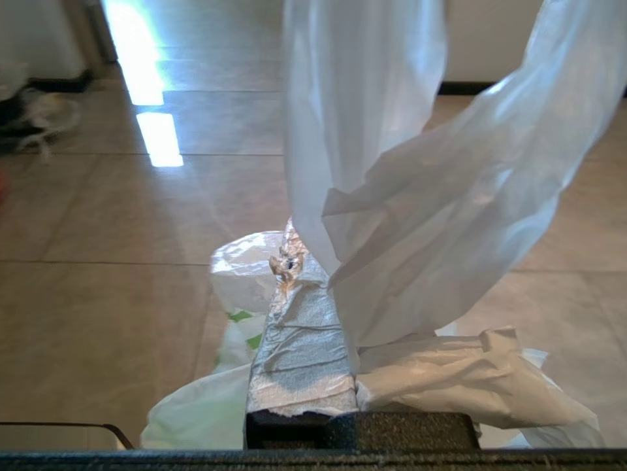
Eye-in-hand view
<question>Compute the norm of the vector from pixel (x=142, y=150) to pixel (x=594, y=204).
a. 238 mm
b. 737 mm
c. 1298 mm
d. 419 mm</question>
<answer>c</answer>
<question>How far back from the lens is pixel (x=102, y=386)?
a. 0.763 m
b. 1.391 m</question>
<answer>a</answer>
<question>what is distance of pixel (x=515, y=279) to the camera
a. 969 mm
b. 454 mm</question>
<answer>a</answer>
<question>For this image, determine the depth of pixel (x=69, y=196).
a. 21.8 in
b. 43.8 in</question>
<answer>b</answer>
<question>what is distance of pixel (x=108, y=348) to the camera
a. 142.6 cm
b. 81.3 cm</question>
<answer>b</answer>
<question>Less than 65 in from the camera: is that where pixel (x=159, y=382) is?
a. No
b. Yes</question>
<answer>b</answer>
